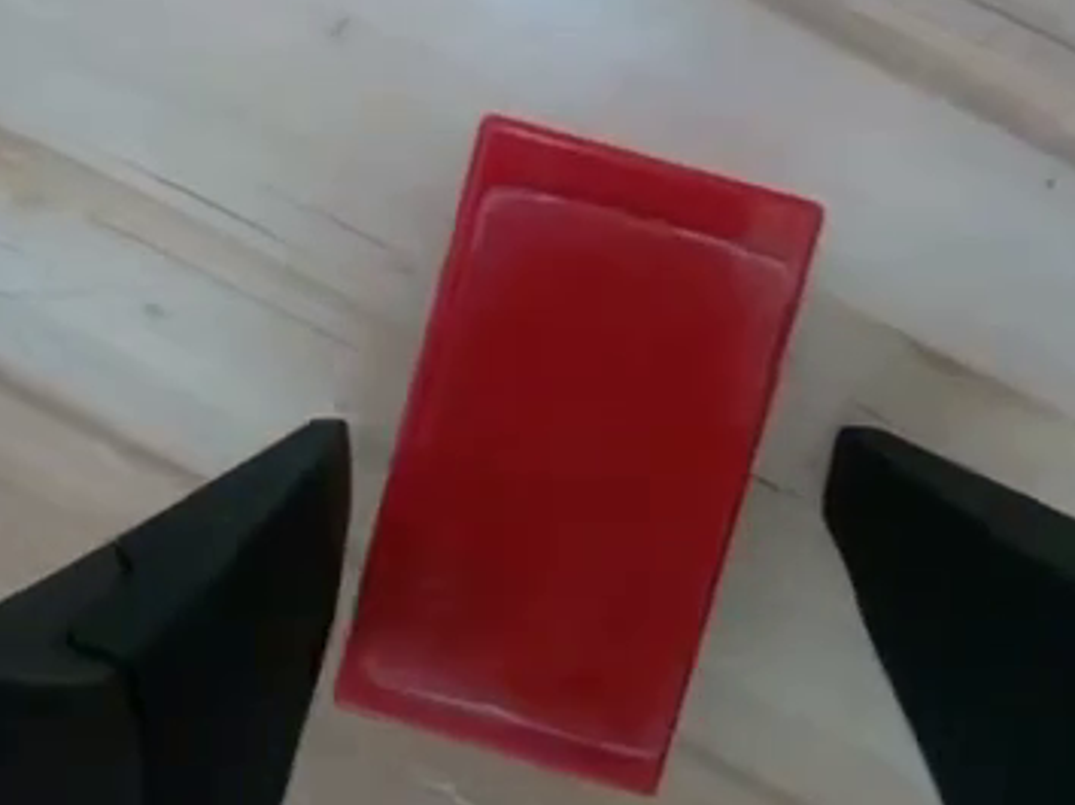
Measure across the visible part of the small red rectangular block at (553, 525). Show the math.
True span ≈ 5.4 cm
Edges: (492, 746), (655, 158)
Apparent span = sqrt((655 - 492)^2 + (746 - 158)^2) = 610 px
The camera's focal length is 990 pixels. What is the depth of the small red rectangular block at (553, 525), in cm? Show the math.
Distance = focal length * true span / apparent span = 990 * 5.4 / 610 = 8.8 cm
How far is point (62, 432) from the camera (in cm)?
9.8
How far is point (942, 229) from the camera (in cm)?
9.5
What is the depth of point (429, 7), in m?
0.096
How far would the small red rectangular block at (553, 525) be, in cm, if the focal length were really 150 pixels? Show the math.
Distance = focal length * true span / apparent span = 150 * 5.4 / 610 = 1.3 cm
